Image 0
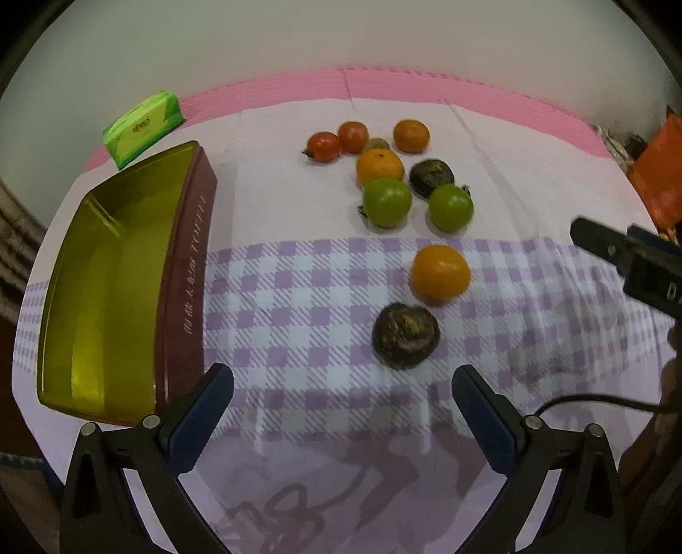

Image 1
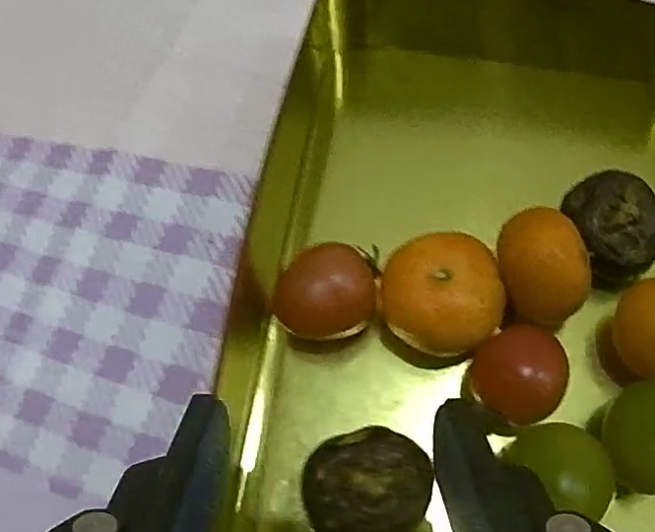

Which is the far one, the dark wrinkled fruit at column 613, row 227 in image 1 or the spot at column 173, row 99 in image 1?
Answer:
the spot at column 173, row 99 in image 1
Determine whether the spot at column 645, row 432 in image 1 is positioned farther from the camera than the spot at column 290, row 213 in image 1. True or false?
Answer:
False.
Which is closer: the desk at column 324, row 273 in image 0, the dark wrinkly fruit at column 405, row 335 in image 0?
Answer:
The dark wrinkly fruit is closest.
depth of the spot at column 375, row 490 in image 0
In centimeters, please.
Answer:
The depth is 12.0 centimeters.
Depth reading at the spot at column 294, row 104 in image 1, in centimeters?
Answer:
Close to 19.9 centimeters.
